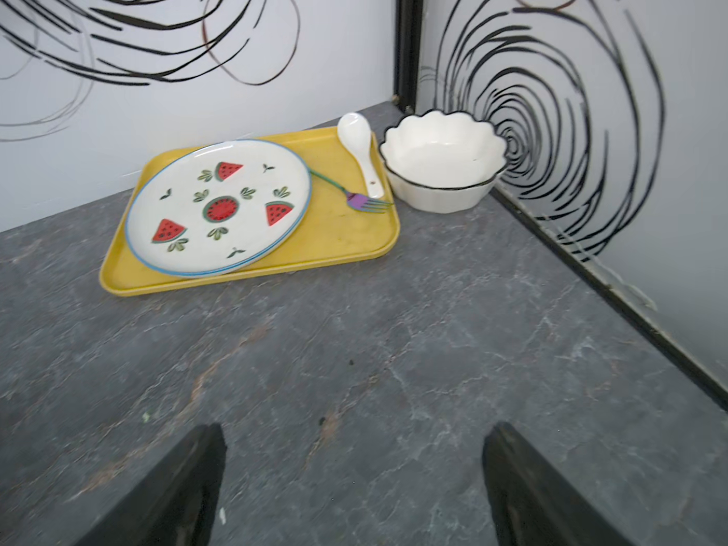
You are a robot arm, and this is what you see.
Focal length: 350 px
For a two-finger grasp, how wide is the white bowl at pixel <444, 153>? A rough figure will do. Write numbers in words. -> five inches
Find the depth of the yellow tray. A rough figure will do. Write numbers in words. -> fifteen inches
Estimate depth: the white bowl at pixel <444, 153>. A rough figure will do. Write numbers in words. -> seventeen inches
